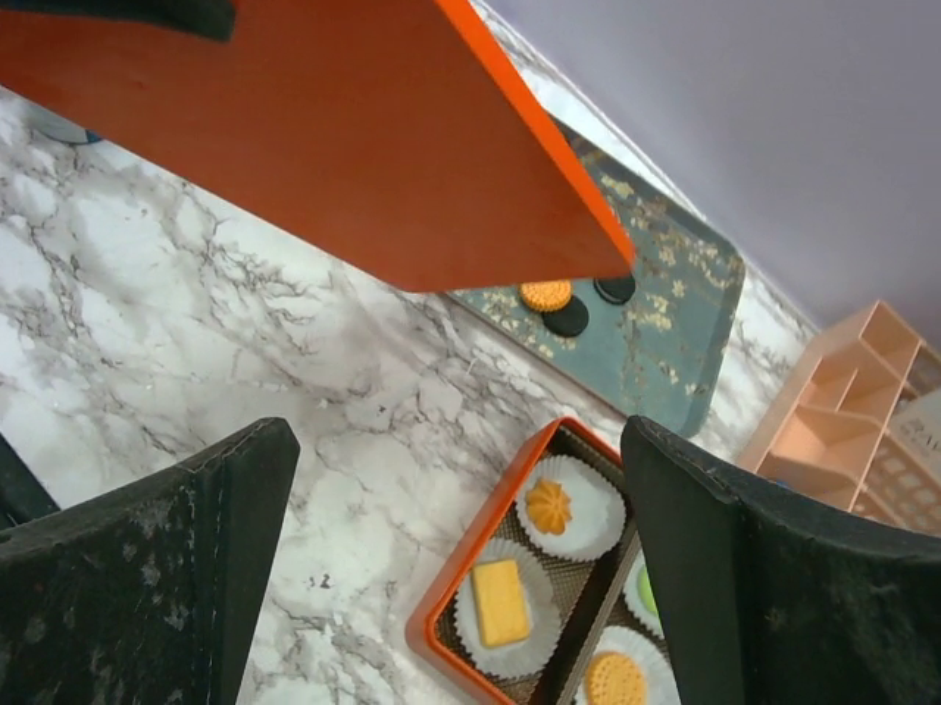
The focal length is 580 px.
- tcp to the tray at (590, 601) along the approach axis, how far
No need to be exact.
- 6 cm along the approach axis.
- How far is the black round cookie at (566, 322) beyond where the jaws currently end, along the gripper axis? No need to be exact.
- The black round cookie at (566, 322): 30 cm.
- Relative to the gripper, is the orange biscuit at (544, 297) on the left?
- Nope
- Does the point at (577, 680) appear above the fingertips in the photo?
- Nope.
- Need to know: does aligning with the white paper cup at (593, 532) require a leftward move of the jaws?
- Nope
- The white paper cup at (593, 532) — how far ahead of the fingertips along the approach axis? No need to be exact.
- Roughly 11 cm ahead of the tips.
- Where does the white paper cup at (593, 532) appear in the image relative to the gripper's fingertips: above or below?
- In the image, the white paper cup at (593, 532) is below the gripper's fingertips.
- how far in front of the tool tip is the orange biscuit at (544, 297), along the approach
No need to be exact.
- Close to 31 cm.
